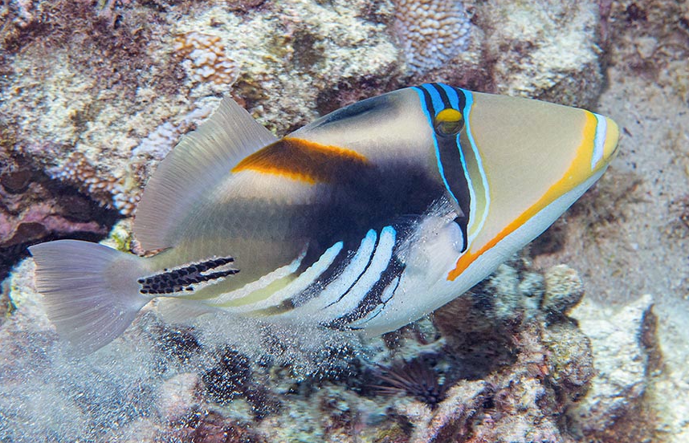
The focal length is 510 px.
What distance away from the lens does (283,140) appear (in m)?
1.53

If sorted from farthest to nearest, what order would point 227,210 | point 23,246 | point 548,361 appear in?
point 23,246, point 548,361, point 227,210

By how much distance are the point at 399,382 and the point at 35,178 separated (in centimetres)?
221

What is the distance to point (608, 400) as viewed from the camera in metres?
3.09

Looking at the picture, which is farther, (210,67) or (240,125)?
(210,67)

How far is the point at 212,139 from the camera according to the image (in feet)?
5.04

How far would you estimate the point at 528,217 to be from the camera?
1.57 meters

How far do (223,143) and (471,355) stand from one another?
5.26 ft

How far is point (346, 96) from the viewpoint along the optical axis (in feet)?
8.45

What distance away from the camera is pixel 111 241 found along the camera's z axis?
2.70 m

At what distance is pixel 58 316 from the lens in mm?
1604

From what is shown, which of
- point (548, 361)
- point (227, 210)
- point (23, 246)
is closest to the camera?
point (227, 210)

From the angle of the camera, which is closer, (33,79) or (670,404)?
(33,79)

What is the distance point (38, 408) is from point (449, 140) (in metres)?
2.25

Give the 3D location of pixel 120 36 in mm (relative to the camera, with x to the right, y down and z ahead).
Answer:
(-1112, -918, 2546)

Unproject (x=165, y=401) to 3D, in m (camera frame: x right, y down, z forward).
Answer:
(-0.75, 0.76, 2.15)

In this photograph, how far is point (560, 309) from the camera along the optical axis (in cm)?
261

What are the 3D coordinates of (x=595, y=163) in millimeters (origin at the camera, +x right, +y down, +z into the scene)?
(772, -179, 1546)

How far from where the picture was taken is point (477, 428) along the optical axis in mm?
2256

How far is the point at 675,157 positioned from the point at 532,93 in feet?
5.44

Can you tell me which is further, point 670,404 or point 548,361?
point 670,404

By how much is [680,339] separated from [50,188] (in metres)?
4.23

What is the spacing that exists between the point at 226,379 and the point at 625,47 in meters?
3.98
